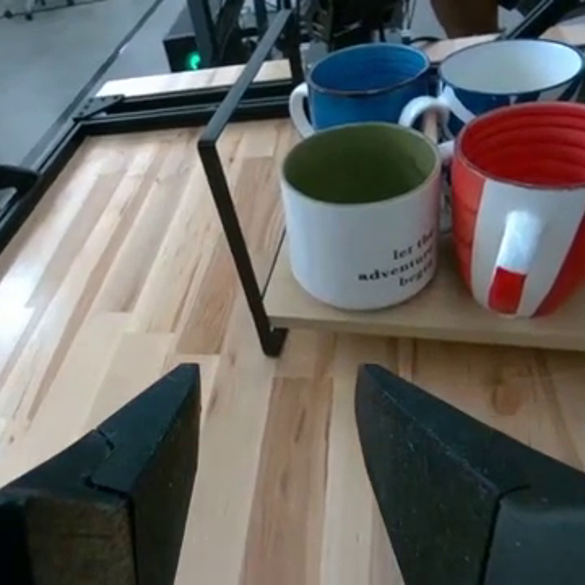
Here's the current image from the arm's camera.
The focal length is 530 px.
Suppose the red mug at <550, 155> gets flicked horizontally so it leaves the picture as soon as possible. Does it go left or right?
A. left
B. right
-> B
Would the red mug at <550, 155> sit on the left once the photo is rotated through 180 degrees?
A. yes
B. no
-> A
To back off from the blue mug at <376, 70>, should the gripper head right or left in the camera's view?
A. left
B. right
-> A
